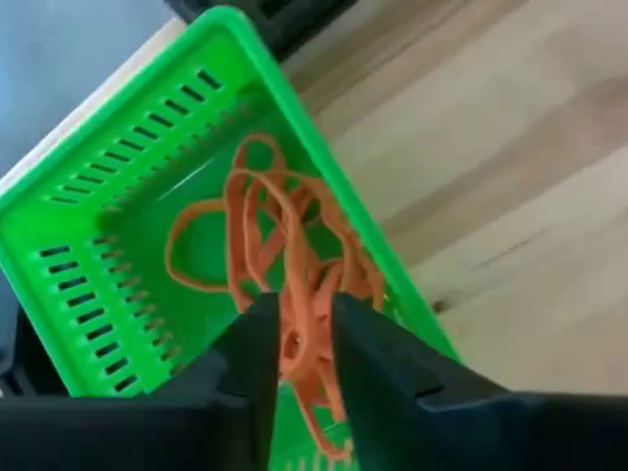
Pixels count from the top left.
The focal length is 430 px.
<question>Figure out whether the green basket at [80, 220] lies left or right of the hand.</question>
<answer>left</answer>
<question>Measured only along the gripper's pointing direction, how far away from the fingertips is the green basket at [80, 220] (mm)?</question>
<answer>64</answer>
